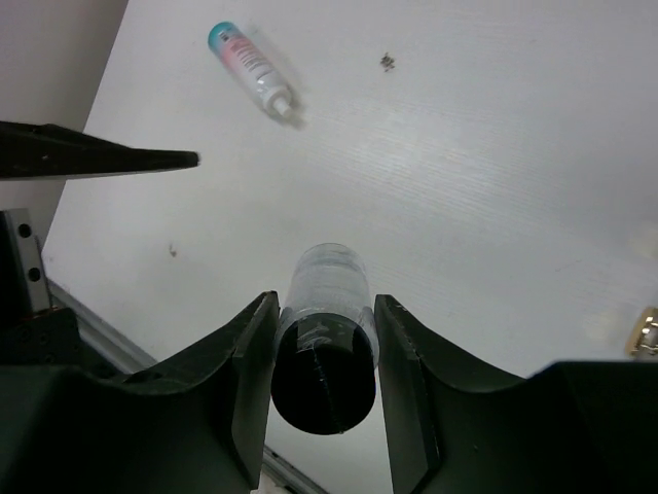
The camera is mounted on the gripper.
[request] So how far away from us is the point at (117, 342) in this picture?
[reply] 56.4cm
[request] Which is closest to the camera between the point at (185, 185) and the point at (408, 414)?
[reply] The point at (408, 414)
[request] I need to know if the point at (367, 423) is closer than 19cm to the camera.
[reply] No
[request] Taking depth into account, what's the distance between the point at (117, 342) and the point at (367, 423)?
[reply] 37.4cm
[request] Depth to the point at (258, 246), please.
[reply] 48.1cm
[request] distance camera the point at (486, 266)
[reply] 36.9cm
